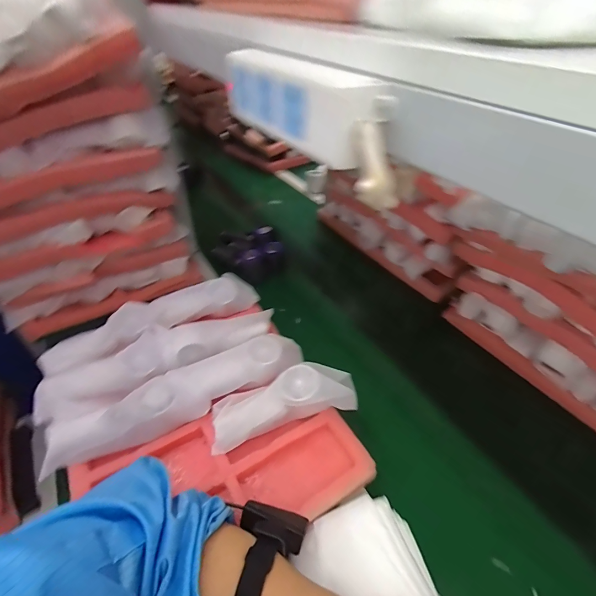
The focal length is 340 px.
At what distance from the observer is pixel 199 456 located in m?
0.45

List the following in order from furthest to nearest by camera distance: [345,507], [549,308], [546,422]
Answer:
[546,422] → [549,308] → [345,507]

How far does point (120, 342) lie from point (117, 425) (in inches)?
5.91

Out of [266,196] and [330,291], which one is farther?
[266,196]

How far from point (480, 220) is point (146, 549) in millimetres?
597

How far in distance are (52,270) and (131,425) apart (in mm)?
335

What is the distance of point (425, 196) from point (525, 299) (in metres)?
0.26

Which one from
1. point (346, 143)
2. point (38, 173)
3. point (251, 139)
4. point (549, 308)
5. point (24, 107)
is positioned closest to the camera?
point (346, 143)

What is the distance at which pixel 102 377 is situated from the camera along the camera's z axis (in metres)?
0.48

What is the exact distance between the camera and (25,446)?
742mm

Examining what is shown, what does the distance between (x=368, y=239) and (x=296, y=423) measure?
1.645ft

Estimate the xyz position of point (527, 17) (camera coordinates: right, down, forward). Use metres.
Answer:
(0.134, -0.164, 0.197)

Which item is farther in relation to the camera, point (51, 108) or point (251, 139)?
point (251, 139)

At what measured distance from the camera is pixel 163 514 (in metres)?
0.29

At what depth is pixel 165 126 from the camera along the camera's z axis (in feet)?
1.93

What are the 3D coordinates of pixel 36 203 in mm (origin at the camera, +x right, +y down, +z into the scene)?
(-401, -145, 518)

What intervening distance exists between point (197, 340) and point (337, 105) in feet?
1.32

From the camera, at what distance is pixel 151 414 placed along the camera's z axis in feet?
1.43

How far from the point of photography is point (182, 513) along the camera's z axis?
0.31 meters

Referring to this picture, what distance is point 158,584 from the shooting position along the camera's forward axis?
275 millimetres

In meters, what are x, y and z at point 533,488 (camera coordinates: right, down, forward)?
(0.412, 0.333, 0.591)

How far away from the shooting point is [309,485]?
41.6cm
